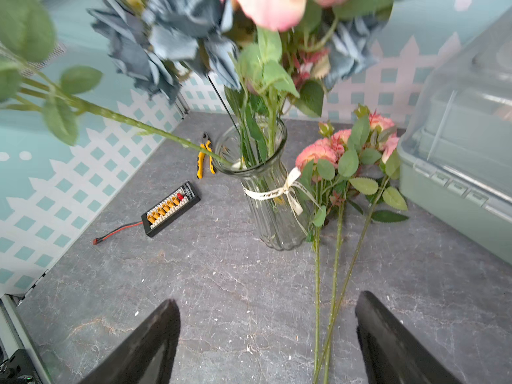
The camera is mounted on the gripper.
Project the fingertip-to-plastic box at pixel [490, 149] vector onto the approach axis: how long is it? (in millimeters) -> ~171 mm
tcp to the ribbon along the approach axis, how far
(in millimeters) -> ~194 mm
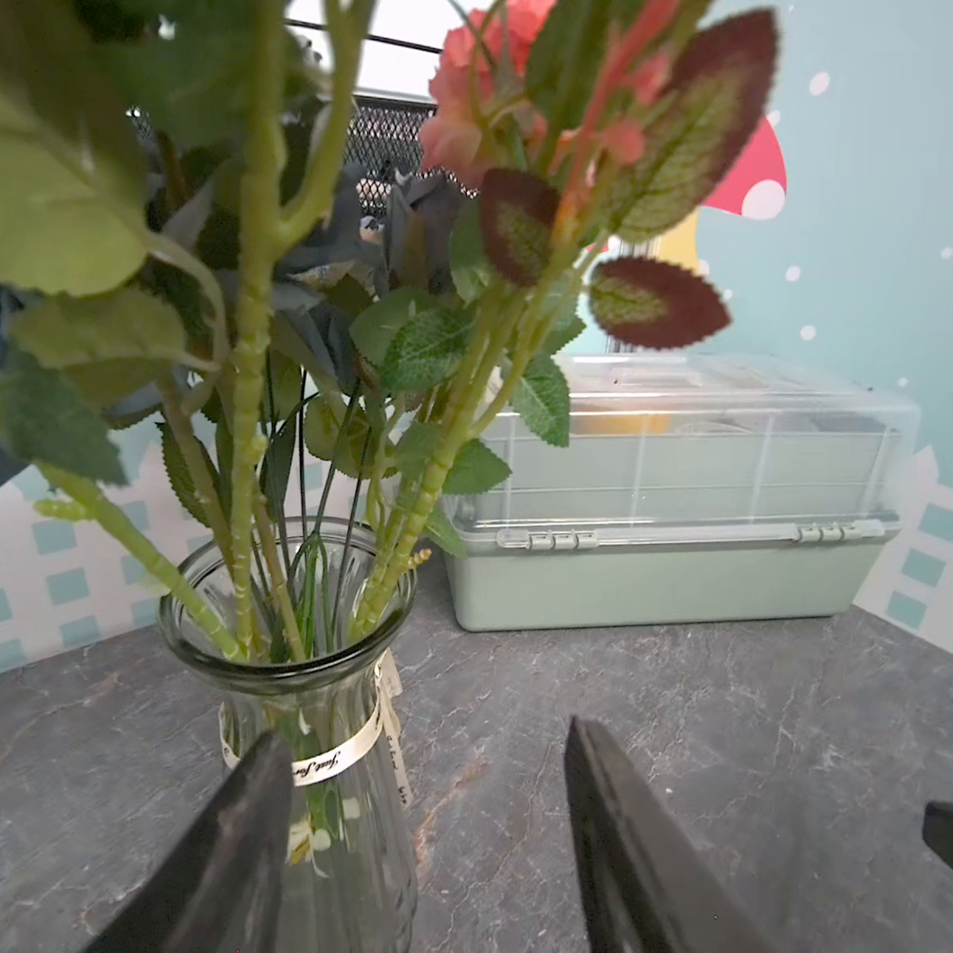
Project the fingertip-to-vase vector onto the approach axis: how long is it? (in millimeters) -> ~71 mm
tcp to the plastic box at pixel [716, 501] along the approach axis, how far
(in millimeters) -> ~336 mm
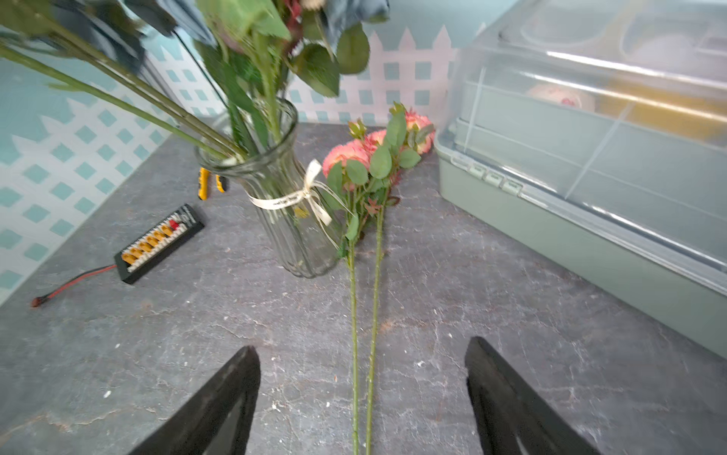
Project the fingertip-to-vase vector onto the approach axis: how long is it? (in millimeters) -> ~173 mm
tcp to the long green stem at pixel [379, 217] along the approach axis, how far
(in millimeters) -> ~303 mm
